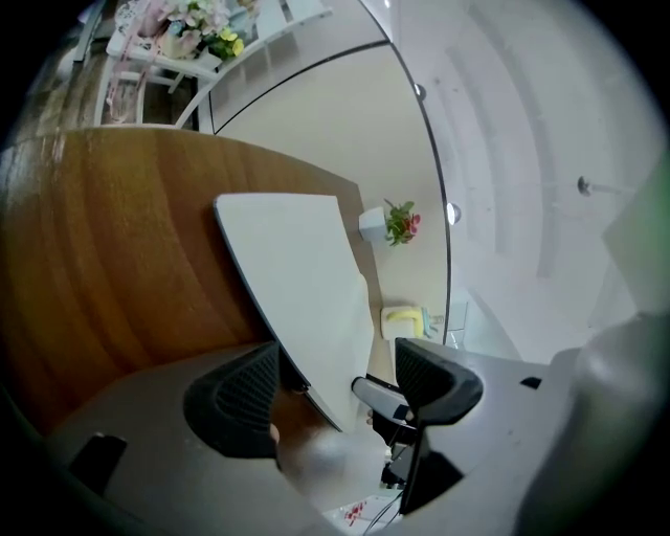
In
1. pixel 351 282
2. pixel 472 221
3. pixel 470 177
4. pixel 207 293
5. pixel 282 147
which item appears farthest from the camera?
pixel 472 221

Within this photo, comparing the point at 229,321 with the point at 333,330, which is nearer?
the point at 229,321

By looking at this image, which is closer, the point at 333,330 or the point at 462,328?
the point at 333,330

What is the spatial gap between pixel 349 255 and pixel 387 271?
0.345 metres

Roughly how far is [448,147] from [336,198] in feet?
18.428

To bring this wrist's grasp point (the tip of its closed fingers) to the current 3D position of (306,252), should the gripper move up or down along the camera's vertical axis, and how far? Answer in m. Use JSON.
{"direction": "up", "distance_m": 0.065}

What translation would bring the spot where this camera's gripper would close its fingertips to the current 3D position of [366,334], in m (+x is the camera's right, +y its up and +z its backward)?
(0.042, -0.073, -0.162)

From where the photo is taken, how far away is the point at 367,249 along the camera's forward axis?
465 millimetres

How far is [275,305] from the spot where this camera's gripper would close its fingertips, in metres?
0.058

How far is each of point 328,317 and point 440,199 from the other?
48.9 centimetres

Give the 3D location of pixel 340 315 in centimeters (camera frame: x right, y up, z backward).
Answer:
(0.2, -6.1, -18.5)

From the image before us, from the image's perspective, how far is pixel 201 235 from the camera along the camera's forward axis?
0.064 metres

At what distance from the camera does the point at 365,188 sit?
1.535ft

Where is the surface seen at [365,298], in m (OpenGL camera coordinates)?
(0.051, -0.064, -0.294)

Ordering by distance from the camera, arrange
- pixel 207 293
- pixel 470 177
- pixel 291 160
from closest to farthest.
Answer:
pixel 207 293, pixel 291 160, pixel 470 177

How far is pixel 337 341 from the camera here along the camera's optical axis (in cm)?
16.6

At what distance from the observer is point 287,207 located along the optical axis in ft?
0.409

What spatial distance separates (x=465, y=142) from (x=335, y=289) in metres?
5.158

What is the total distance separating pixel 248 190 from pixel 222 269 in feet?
0.191

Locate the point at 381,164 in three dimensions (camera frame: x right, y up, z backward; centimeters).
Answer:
(12.9, 30.7, -42.8)

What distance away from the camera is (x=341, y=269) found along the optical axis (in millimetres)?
215

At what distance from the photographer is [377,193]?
46.4 centimetres

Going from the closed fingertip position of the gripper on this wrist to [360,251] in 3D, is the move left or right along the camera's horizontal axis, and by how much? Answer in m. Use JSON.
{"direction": "right", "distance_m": 0.044}

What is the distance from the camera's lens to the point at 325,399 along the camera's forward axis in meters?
0.121

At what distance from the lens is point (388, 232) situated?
39.7cm
